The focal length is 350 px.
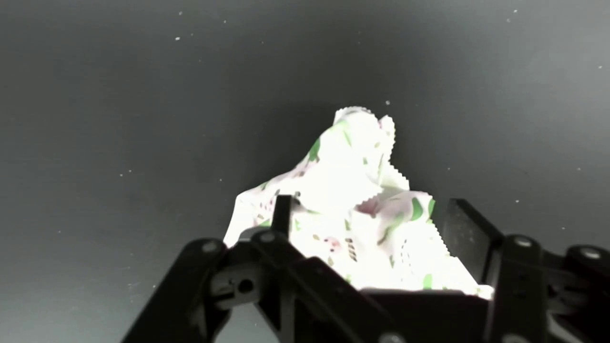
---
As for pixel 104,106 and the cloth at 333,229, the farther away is pixel 104,106.
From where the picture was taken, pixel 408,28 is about 18.3 cm away.
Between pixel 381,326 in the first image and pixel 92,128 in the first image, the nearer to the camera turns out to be pixel 381,326 in the first image.
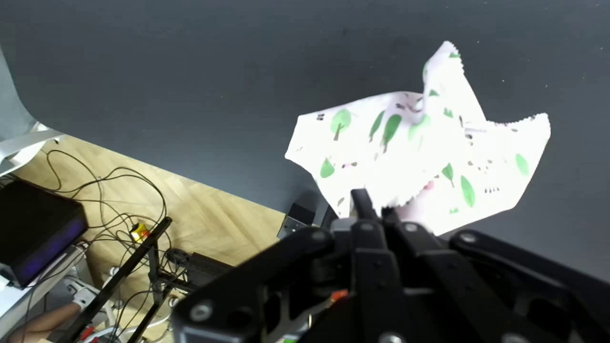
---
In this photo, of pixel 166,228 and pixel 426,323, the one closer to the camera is pixel 426,323.
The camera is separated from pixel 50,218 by 212.7 cm.
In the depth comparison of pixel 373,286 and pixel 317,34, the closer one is pixel 373,286.
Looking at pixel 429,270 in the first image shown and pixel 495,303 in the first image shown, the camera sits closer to pixel 495,303 in the first image shown.
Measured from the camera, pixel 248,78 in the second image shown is 49.4 cm away.
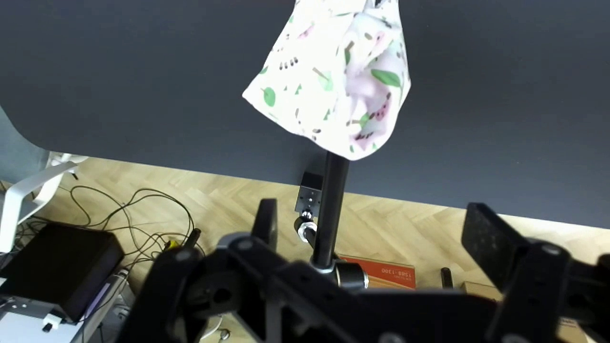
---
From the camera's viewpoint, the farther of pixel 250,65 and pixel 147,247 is pixel 147,247.
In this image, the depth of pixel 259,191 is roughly 179.9 cm.
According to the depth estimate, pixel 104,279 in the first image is 26.0 cm from the camera.
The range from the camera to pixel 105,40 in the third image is 49.1 cm.
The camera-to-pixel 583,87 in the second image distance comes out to 39.1 cm.
